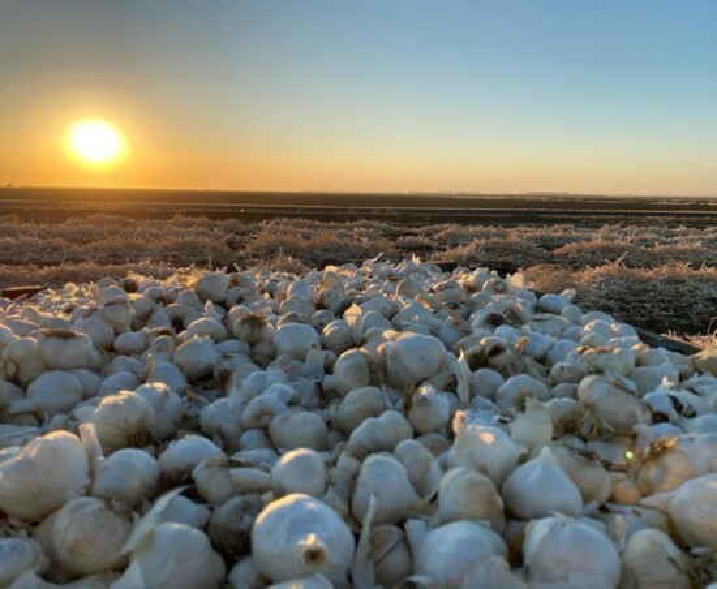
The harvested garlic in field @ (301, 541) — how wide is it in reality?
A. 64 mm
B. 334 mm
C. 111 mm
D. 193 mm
A. 64 mm
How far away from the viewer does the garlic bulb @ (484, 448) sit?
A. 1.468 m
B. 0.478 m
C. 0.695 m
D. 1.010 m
C. 0.695 m
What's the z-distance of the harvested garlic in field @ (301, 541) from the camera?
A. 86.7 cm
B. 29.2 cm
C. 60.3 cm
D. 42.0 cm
C. 60.3 cm
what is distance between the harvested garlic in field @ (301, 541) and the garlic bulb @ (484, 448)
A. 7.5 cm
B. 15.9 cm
B. 15.9 cm
